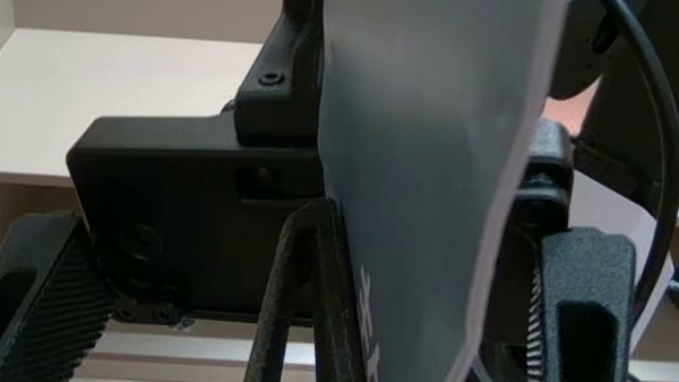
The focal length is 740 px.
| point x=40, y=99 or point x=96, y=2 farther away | point x=96, y=2 |
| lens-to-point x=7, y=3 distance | 1.3 metres |
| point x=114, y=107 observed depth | 1.2 metres |
